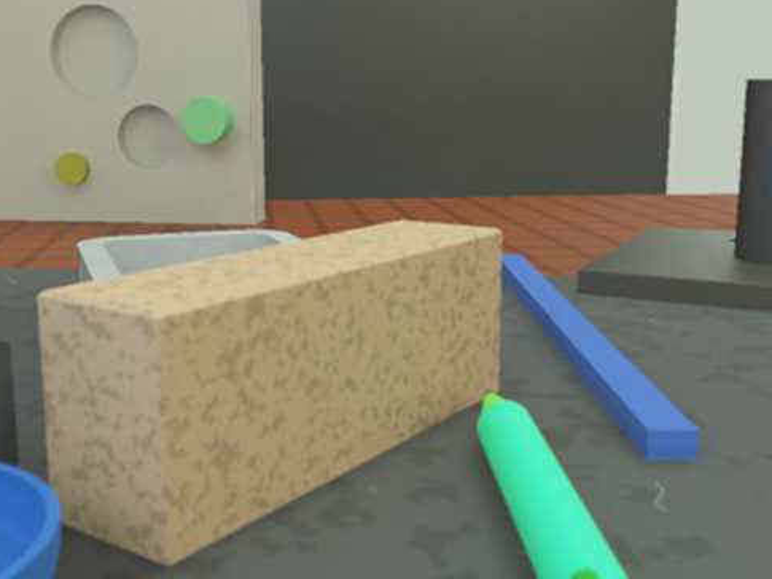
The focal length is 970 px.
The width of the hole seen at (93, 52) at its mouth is 48 millimeters.
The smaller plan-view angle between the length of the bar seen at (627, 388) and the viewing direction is 2 deg.
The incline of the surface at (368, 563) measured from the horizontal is 0 deg.
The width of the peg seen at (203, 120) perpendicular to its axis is 23 millimeters.
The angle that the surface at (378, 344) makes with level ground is 90 deg.
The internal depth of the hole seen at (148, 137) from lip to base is 10 millimeters.
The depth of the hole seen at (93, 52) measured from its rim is 10 millimeters.
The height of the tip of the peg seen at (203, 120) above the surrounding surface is 16 millimeters.
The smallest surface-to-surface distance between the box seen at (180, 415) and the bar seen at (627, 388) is 22 millimeters.
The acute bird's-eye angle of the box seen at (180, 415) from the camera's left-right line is 56 deg.
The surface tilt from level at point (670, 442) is 90 deg.
